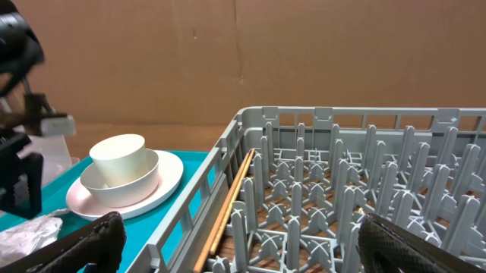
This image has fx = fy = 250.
How far forward until the jaws are level with the dish rack at column 279, row 230? Tell me briefly.
16.4 cm ahead.
The thin wooden stick at column 201, row 261: how far in front of the fingers, along the direction the hand points? Tell me briefly.
I'd say 10.7 cm.
Distance and direction, both horizontal and vertical, from the gripper's aim to the dish rack at column 279, row 230? Tell me briefly.
4.8 cm right and 17.0 cm down, then it's aligned.
Does the end effector need a leftward or rightward shift to align with the thin wooden stick at column 201, row 261? Tell me briefly.
Left for the thin wooden stick at column 201, row 261.
How far past the fingertips, in the pointing direction, is the white napkin at column 31, row 235? Tell me briefly.
Around 16.0 cm to go.
Operator question: is the white napkin at column 31, row 235 on the right of the gripper?
No.
